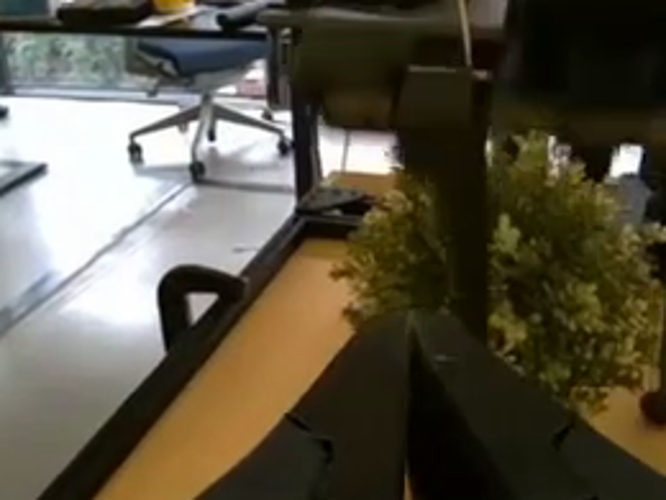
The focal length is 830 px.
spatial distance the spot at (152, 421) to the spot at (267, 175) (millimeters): 2626
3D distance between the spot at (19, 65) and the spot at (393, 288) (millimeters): 3839
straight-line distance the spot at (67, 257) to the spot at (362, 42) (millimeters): 2526
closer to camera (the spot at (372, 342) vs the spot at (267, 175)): spot at (372, 342)
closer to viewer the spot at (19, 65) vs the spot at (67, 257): spot at (67, 257)
